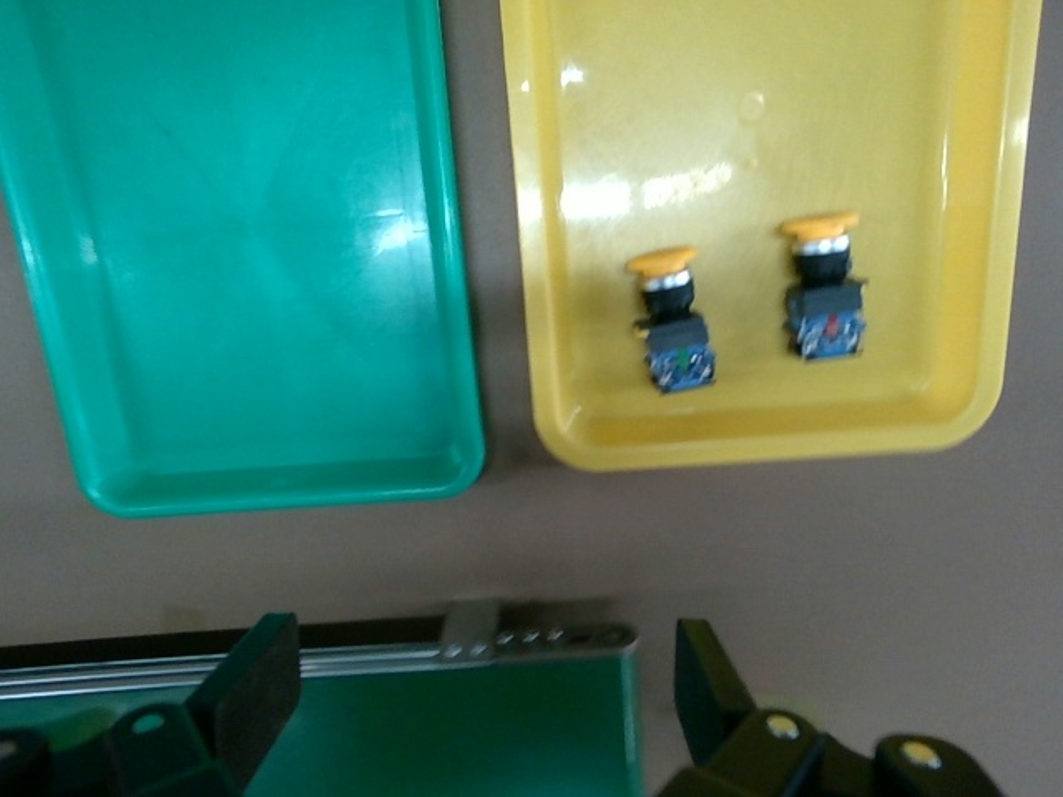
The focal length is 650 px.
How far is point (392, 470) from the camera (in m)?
0.400
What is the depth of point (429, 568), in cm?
42.5
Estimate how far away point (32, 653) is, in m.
0.449
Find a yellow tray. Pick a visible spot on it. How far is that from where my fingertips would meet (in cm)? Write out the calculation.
Where the fingertips would meet: pixel (493, 635), depth ≈ 16.4 cm
Yellow tray: pixel (700, 123), depth ≈ 35.8 cm
Forward = object depth - fingertip depth = 35.8 - 16.4 = 19.4 cm
Right of the fingertips ≈ 10.3 cm
Down from the fingertips ≈ -21.5 cm
Distance = √(forward² + right² + down²) = √(19.4² + 10.3² + (-21.5)²) = 30.7 cm
